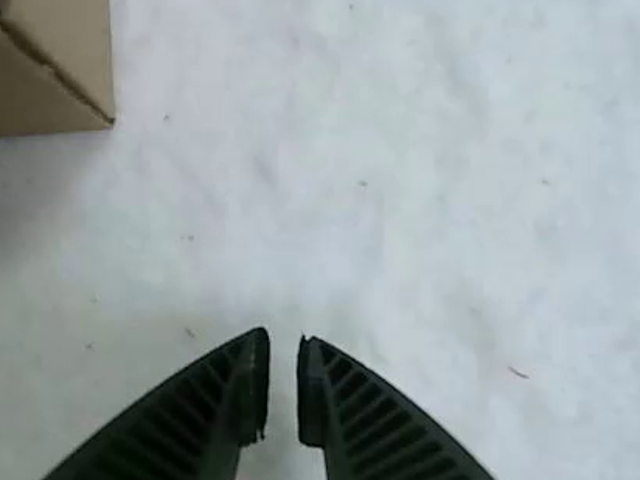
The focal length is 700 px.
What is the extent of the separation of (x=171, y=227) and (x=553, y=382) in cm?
9.3

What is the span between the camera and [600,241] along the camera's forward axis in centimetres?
16.3

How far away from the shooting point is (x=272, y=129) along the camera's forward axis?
0.167m

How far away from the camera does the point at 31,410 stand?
0.157 meters

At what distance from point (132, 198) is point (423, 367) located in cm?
7.8

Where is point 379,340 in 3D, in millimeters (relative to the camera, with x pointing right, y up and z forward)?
(14, -23, 159)

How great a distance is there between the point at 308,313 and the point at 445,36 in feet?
0.238

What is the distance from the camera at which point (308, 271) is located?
0.530ft

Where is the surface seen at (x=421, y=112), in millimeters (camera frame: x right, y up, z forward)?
(24, 30, 168)

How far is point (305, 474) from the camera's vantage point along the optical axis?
0.506 ft

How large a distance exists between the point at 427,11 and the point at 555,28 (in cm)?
3.0

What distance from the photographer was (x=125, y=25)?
0.171 meters

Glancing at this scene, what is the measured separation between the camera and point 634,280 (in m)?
0.161

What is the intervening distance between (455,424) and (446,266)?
0.035m

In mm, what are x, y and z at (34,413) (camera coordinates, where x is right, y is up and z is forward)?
(-65, -40, 157)

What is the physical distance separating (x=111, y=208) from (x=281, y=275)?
43 mm

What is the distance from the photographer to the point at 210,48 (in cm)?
17.1

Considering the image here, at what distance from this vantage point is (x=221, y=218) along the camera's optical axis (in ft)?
0.537
